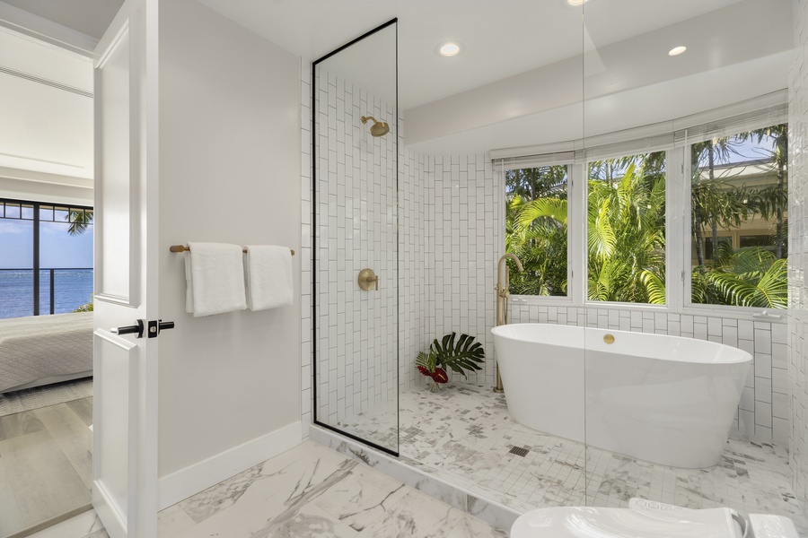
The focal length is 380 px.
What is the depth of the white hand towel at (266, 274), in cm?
214.5
